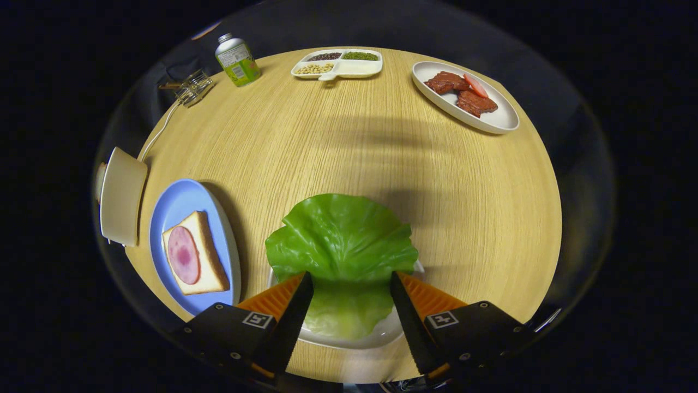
The camera's distance to pixel (218, 239) is greater than its distance to the white tray at (377, 334) by 0.030 metres.
Pixel (360, 111) and pixel (289, 329) differ in depth, and the closer of them is pixel (289, 329).
The round wooden table at (349, 142) is at a depth of 0.186 metres.
Given pixel (385, 188) and pixel (372, 83), the farther one from the lens is pixel (372, 83).
The real-world distance between the white tray at (377, 334) and the round wooden table at (349, 142) is approximately 0.229 metres.
